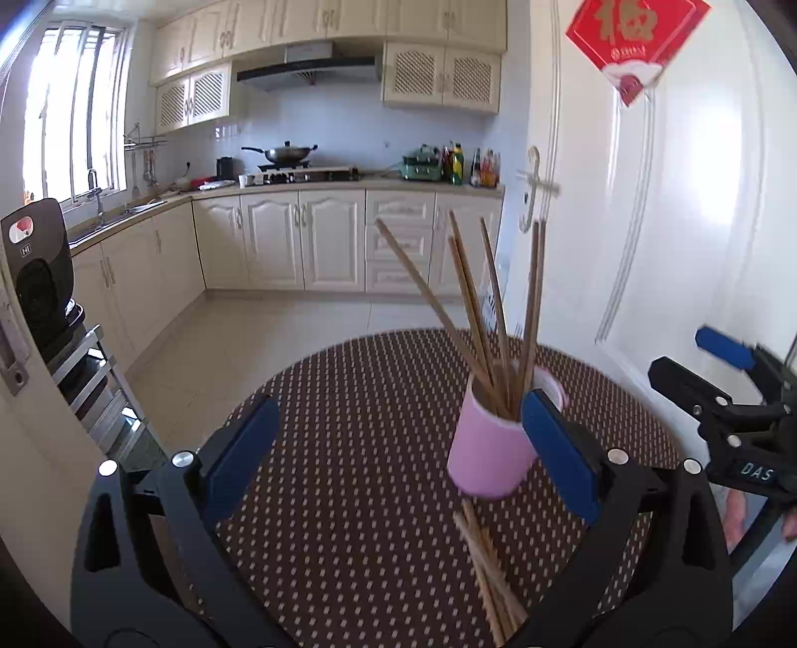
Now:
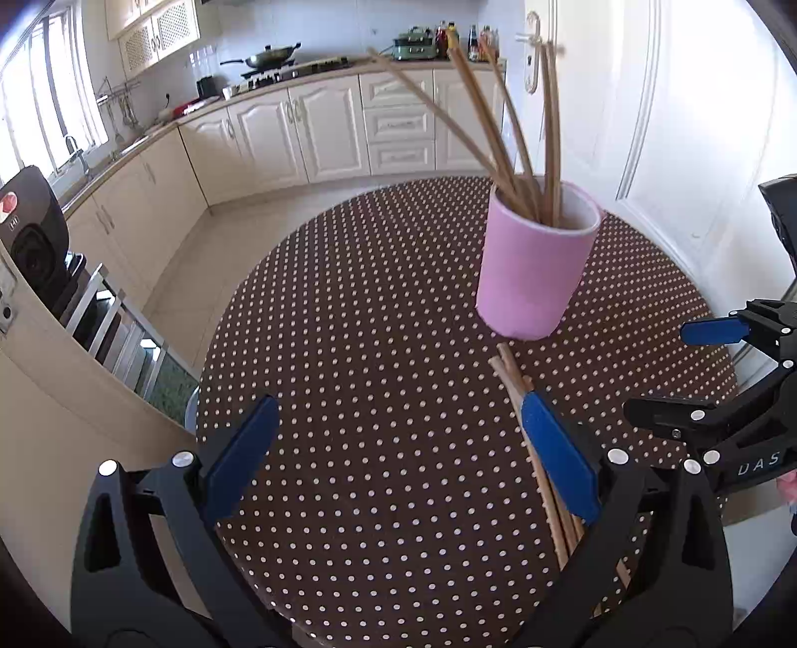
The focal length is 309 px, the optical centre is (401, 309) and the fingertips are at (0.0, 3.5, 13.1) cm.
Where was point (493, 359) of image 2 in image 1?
[456, 515]
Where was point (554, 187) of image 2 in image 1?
[526, 373]
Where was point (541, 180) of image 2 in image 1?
[516, 364]
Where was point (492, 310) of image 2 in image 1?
[459, 473]
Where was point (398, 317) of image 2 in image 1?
[377, 466]
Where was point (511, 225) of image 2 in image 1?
[481, 416]
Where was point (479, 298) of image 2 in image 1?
[449, 463]
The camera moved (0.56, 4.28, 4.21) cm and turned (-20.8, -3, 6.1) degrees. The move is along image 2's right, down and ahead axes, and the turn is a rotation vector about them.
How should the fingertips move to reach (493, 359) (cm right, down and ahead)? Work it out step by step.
In image 1: (456, 515)
Lens distortion: too large to triangulate
Estimated depth ≈ 20.8 cm
Right of the camera ≈ 6.5 cm
Down from the camera ≈ 3.5 cm
From the fingertips = (right, down, depth) - fingertips = (6.5, 3.5, 20.8) - (0.0, 3.5, 13.1) = (6.5, 0.0, 7.7) cm
Would closing now pinch that exact spot? no
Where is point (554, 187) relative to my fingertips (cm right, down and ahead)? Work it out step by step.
In image 1: (526, 373)
Lens distortion: too large to triangulate
Estimated depth ≈ 18.8 cm
Right of the camera ≈ 10.8 cm
Down from the camera ≈ -8.6 cm
From the fingertips = (right, down, depth) - fingertips = (10.8, -8.6, 18.8) - (0.0, 3.5, 13.1) = (10.8, -12.1, 5.7) cm
Would closing now pinch that exact spot? no
